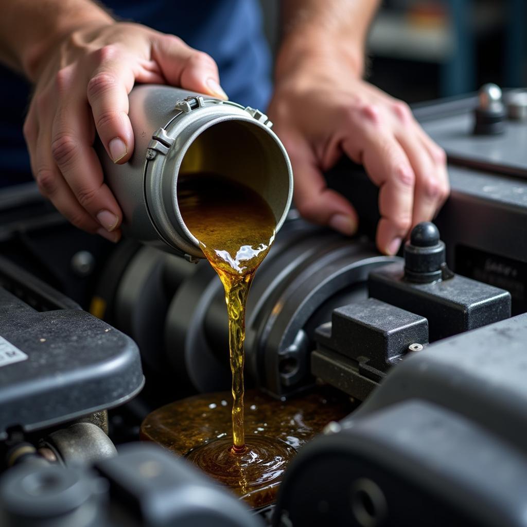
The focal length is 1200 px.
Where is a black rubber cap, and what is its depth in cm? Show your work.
Pixel: (424, 255)
Edges: (422, 283), (426, 221)
Span in the image = √((426 − 422)² + (283 − 221)²) = 62 px
Real span ≈ 3.5 cm
Depth = focal length × real span / span in the image = 1200 × 3.5 / 62 = 67.7 cm
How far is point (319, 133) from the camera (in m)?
0.80
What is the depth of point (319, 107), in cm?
80.3
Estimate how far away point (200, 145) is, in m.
0.74
